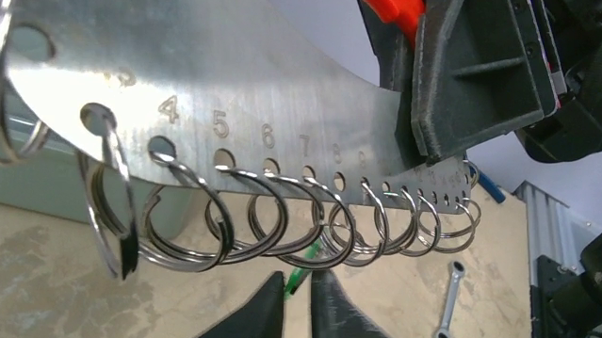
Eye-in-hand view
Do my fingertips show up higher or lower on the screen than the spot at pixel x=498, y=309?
higher
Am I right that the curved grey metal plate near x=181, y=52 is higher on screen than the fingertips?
yes
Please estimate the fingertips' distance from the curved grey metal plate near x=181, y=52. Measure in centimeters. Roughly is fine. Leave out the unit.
10
